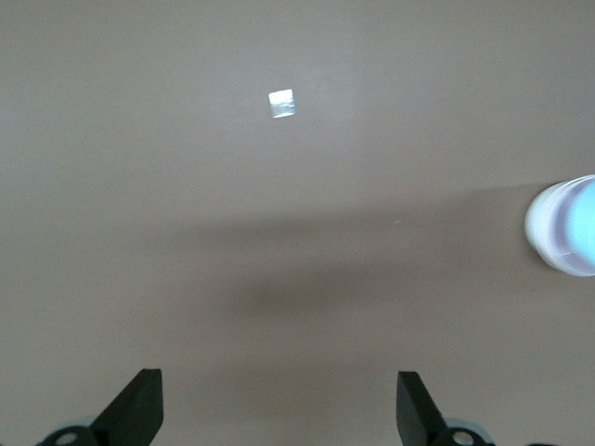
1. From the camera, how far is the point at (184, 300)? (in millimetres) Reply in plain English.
532 millimeters, roughly.
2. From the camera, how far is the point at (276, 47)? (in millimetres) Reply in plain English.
473 millimeters, roughly.
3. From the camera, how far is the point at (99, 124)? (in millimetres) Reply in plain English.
490 millimeters, roughly.
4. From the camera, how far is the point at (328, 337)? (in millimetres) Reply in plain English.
542 millimeters, roughly.
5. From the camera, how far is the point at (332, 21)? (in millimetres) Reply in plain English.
467 millimeters, roughly.
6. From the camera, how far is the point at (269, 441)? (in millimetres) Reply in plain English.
573 millimeters, roughly.
